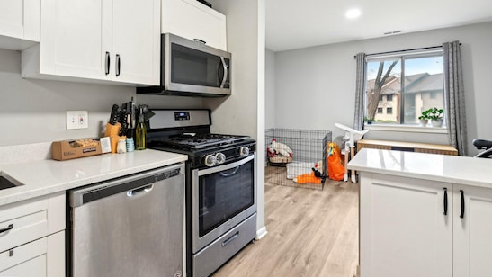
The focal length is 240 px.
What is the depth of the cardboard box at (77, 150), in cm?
156.0
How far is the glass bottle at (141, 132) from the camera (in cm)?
185.1
